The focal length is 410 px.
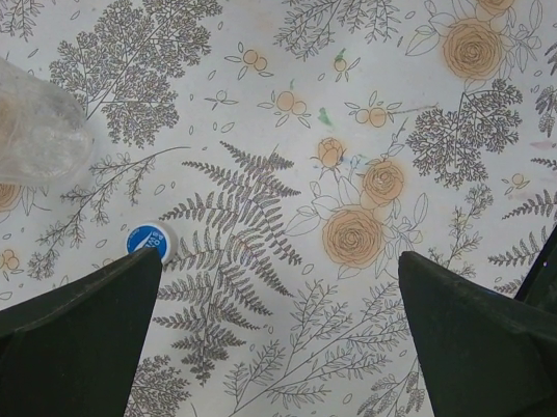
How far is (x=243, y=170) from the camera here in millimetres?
265

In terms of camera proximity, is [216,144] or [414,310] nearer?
[414,310]

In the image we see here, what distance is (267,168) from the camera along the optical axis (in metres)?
0.27

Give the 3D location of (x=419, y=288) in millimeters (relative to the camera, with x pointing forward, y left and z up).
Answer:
(129, -45, -26)

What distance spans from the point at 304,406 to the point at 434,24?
0.872 ft

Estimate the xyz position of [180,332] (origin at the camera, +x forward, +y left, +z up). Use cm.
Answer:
(26.5, 6.4, -8.1)

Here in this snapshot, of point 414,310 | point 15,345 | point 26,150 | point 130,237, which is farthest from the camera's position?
point 130,237

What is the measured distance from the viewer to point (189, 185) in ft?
0.87

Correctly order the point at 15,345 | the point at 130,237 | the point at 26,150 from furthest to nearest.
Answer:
the point at 130,237 > the point at 26,150 > the point at 15,345

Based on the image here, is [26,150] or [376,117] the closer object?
[26,150]

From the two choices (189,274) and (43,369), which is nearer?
(43,369)

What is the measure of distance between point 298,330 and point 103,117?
0.19 metres

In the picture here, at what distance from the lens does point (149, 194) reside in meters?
0.27

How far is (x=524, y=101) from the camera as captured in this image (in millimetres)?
267

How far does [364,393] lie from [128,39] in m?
0.28

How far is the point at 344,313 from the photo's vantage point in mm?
266

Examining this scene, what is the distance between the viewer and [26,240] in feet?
0.87

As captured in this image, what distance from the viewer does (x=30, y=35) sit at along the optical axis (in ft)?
0.86

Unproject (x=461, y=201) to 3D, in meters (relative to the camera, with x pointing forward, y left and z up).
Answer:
(0.266, -0.121, 0.004)

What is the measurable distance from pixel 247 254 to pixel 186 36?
14.7 cm

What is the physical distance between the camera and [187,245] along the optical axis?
0.869 ft

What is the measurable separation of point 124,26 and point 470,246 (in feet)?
0.88

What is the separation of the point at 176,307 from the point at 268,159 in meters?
0.11
